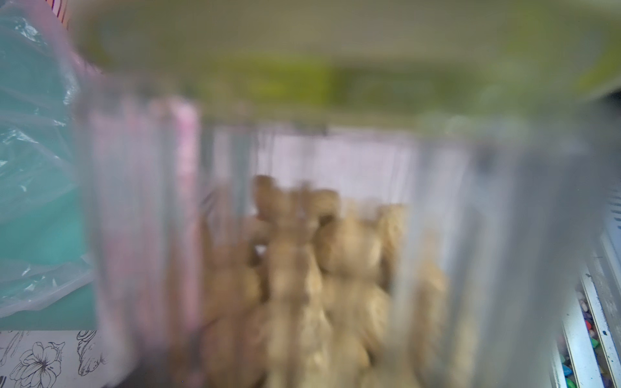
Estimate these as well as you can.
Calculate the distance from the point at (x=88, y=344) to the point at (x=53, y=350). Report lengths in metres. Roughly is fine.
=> about 0.05 m
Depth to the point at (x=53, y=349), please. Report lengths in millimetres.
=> about 272 mm
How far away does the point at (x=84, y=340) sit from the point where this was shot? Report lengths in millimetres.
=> about 273 mm
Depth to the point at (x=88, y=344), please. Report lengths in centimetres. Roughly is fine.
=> about 27 cm
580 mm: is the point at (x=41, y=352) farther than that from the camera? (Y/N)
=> N
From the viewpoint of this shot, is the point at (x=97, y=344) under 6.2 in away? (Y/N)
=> N
